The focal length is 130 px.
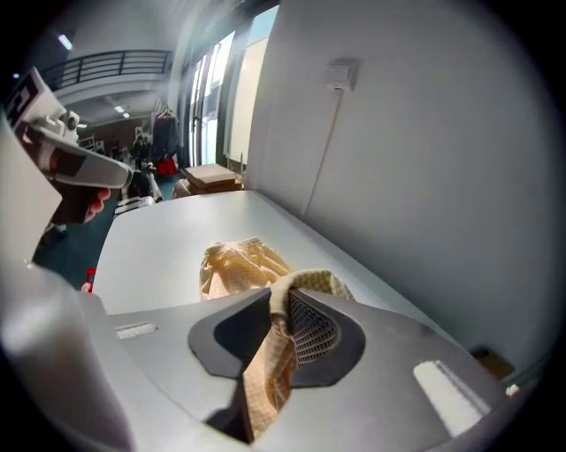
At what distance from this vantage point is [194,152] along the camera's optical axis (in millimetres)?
1807

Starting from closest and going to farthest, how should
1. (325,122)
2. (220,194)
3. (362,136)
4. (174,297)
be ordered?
(174,297) → (362,136) → (325,122) → (220,194)

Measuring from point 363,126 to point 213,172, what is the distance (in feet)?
2.170

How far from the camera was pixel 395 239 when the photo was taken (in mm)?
325

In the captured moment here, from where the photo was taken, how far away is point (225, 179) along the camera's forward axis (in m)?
0.590

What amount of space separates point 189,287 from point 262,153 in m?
0.569

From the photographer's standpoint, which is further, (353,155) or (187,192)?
(187,192)

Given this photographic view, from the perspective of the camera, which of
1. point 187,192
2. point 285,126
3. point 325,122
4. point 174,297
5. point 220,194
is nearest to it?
point 174,297

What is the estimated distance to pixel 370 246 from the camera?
38.2 centimetres

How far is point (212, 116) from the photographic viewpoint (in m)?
1.255

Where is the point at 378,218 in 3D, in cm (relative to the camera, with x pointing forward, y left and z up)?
(34.7, -28.9, 1.3)

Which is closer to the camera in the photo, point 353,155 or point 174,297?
point 174,297

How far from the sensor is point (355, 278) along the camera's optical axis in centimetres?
29.8

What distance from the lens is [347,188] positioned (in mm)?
388

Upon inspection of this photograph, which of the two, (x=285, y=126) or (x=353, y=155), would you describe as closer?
(x=353, y=155)

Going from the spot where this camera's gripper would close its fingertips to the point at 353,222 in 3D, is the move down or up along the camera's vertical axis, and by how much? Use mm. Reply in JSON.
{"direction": "up", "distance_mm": 53}

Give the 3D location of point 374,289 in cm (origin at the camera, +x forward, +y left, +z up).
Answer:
(27.7, -23.4, -16.8)

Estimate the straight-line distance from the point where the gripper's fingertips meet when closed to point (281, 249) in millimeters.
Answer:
229

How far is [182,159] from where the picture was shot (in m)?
2.213

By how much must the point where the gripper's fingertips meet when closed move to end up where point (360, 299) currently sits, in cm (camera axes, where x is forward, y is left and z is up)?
(14.0, -18.0, -11.8)

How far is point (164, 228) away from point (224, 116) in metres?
1.407

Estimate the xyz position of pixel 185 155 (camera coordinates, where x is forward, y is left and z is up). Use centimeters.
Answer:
(212.9, 191.9, 133.5)

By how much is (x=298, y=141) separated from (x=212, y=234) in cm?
42.6

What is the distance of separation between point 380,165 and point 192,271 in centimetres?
52.5

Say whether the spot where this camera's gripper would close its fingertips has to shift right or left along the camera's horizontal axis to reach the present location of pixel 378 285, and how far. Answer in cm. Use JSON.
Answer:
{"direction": "right", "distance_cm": 26.0}

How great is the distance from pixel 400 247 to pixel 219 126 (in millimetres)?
1716

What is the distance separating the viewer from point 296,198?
1.722ft
